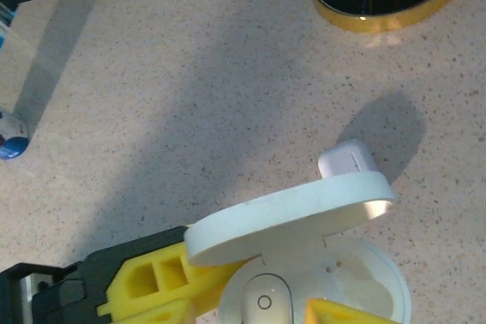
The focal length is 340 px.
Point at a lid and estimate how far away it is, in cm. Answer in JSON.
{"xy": [319, 209], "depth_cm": 7.6}
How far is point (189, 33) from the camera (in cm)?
43.3
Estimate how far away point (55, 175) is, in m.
0.434
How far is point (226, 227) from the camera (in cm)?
7.9
